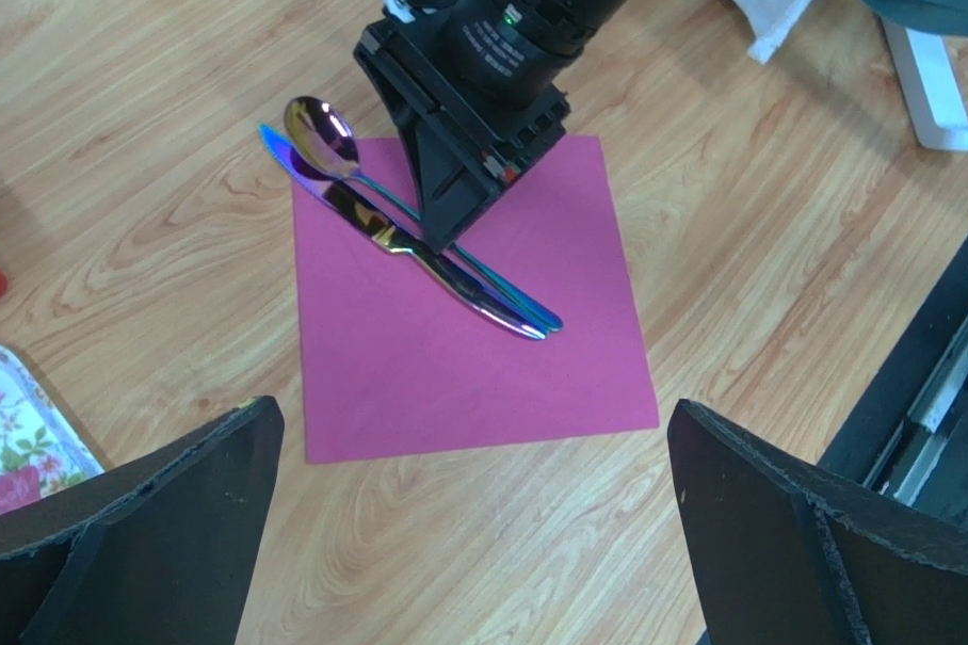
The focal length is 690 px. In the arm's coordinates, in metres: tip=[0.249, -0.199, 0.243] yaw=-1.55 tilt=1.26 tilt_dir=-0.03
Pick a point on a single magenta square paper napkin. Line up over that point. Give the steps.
Single magenta square paper napkin: pixel (426, 396)
Spot straight below the gripper: (407, 528)
Gap right in the image ≈ 0.006 m
Gap up in the image ≈ 0.072 m
Image right, in the arm's axes = (cos(yaw), sin(yaw)) = (cos(-1.55), sin(-1.55)) = (0.021, -1.000)
Image up, in the arm's axes = (-sin(yaw), cos(yaw)) = (1.000, 0.021)
Move = gap right * image right + gap up * image up = 0.006 * (0.021, -1.000) + 0.072 * (1.000, 0.021) = (0.072, -0.004) m
Goal = tip + move = (0.249, -0.199) + (0.072, -0.004) = (0.321, -0.203) m
Distance to move = sqrt(0.072^2 + (-0.004)^2) = 0.072 m
Lined up before the move (within 0.02 m)? 0.072 >= 0.02, so no
